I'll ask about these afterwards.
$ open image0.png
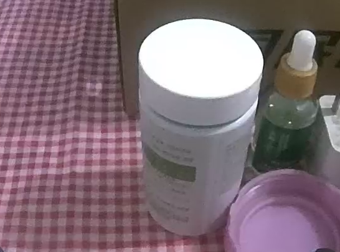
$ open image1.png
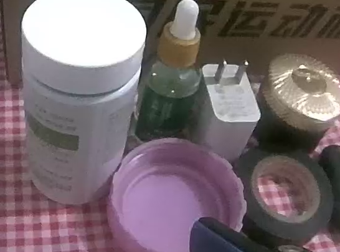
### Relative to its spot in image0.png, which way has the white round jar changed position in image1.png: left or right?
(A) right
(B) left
B

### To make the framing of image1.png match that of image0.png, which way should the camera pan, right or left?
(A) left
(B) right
A

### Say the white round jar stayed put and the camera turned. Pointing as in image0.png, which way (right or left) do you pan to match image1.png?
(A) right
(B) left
A

